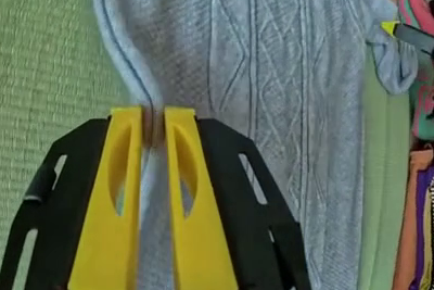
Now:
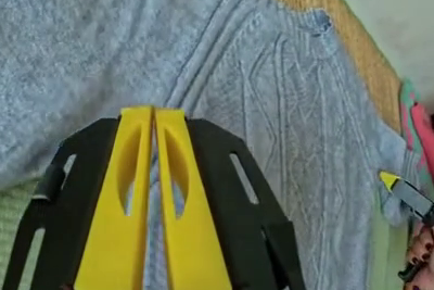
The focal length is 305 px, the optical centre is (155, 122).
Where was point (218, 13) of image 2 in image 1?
out of view
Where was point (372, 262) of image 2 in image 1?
[367, 119]
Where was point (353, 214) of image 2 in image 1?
[339, 57]
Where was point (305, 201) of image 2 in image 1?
[278, 21]
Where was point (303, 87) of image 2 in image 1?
out of view
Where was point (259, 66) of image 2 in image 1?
out of view
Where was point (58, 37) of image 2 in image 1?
out of view
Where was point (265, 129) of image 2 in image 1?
out of view
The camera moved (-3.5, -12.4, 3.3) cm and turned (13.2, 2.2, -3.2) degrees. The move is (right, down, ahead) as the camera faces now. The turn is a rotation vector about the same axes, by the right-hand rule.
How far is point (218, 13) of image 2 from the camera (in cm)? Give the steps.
Match in image 1: out of view, so can't triangulate
Depth ~ 28.5 cm
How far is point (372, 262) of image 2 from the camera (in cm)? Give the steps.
Match in image 1: (367, 119)
Lens distortion: too large to triangulate
Depth ~ 41.9 cm
